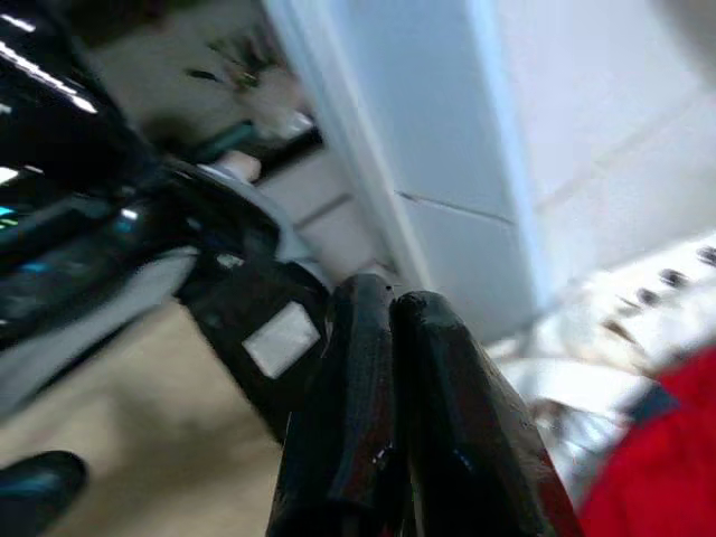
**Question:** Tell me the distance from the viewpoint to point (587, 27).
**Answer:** 23.2 centimetres

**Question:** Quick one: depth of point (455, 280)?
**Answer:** 36.4 centimetres

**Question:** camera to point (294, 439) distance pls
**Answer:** 6.1 centimetres

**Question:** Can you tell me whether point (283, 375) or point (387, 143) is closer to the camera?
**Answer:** point (387, 143)

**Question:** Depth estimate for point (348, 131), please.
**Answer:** 33.9 centimetres

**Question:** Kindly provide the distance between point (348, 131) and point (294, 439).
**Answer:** 30.4 centimetres

